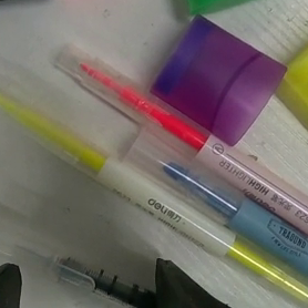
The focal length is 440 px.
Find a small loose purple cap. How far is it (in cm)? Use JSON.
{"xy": [217, 79], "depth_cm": 12.3}
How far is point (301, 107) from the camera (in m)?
0.13
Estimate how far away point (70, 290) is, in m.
0.16
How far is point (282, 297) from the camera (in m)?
0.15
